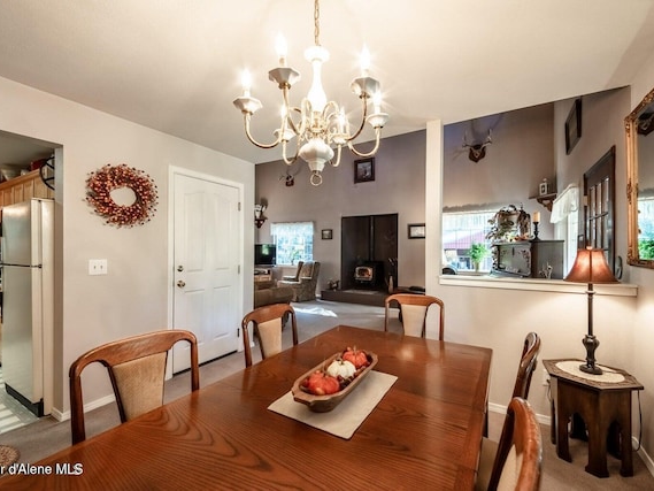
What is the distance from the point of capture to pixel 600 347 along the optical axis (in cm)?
205

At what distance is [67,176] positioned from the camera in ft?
7.62

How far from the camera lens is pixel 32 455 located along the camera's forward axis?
6.29ft

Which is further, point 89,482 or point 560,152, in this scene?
point 560,152

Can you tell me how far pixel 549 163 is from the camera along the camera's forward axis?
5.44 m

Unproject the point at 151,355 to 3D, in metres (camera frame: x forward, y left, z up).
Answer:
(1.28, 0.73, -0.46)

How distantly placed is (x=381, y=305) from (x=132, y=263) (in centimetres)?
525

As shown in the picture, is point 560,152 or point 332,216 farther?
point 332,216

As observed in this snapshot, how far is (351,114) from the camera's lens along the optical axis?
2.56m

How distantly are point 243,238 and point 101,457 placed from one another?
9.98ft

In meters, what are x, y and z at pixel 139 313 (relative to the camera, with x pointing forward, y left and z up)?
(2.76, 1.66, -0.60)

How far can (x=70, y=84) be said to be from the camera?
2082 mm

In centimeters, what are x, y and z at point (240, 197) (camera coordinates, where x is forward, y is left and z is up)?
(375, 105, 59)

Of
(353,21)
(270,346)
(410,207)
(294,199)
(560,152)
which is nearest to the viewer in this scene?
(353,21)

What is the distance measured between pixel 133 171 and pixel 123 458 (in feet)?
8.13

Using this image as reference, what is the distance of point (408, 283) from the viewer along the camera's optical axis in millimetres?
6966

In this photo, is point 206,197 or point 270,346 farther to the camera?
point 206,197

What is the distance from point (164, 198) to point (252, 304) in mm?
1640

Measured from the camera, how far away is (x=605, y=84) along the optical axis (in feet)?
6.58

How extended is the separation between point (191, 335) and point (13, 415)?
2230 millimetres

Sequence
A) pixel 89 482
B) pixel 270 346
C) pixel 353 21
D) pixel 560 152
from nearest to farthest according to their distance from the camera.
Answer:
pixel 89 482, pixel 353 21, pixel 270 346, pixel 560 152

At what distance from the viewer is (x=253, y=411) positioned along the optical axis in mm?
1071

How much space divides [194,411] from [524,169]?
652 centimetres
